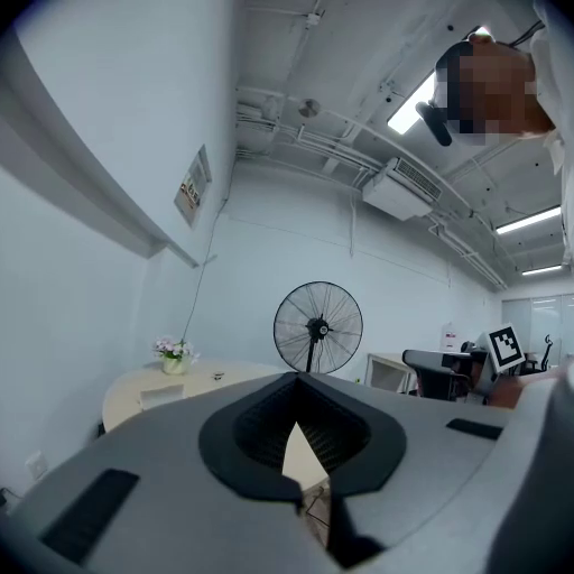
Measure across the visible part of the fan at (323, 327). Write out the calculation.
Actual size ≈ 73.3 cm
Endpoints: (274, 327), (362, 327)
Size in pixels = 362 - 274 = 88 px
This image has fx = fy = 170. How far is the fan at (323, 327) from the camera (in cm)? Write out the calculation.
Depth = focal length * actual size / size in pixels = 170 * 73.3 / 88 = 141.6 cm
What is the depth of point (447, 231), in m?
2.111
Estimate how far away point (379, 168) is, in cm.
183.1
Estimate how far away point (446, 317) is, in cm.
261.1
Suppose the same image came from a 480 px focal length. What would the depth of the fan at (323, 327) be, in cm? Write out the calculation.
Depth = focal length * actual size / size in pixels = 480 * 73.3 / 88 = 399.8 cm
